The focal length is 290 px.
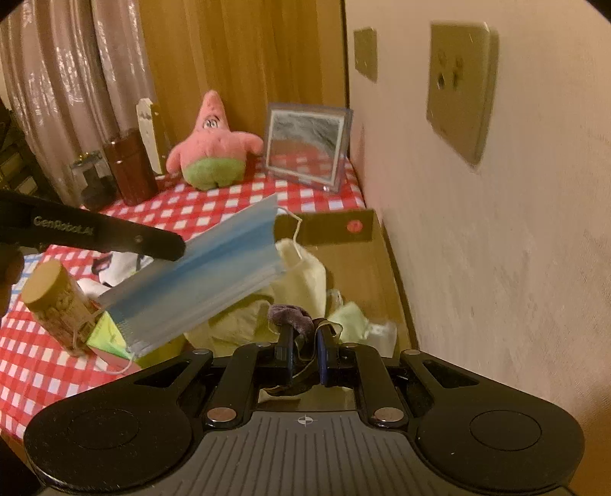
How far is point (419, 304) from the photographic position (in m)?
0.28

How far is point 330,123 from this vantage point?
20.06 inches

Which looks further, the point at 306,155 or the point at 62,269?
the point at 306,155

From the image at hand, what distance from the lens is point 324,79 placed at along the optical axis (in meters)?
0.59

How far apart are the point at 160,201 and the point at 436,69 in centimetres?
67.7

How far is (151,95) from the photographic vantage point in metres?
1.23

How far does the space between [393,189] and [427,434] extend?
1.110ft

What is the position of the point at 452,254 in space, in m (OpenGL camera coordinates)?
(0.110, 0.007, -0.194)

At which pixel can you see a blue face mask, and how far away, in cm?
(206, 275), 21.1 cm

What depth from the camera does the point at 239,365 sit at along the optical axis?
87mm

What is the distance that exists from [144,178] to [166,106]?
0.21 metres

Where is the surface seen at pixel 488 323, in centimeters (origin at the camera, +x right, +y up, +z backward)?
(11.0, -3.6, -14.3)

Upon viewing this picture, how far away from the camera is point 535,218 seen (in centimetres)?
9.7

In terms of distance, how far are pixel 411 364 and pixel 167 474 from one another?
0.07 m

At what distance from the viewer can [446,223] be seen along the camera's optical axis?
20.3 centimetres

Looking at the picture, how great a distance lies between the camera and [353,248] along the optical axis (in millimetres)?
451

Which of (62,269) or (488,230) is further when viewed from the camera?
(62,269)

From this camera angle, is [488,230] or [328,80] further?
[328,80]

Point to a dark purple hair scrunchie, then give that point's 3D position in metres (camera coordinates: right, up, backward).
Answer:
(290, 315), at (-0.007, -0.025, -0.138)
